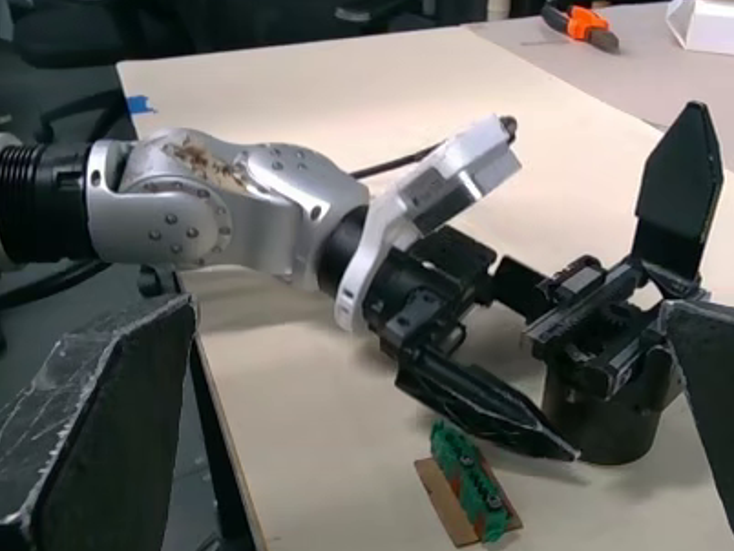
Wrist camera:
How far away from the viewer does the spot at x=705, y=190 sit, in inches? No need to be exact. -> 9
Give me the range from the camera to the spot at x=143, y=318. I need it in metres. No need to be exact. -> 0.09
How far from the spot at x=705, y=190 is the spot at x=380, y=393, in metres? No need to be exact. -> 0.15
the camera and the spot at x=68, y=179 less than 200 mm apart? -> No
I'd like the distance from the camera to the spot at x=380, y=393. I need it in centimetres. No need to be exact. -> 31
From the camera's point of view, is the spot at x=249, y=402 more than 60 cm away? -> No
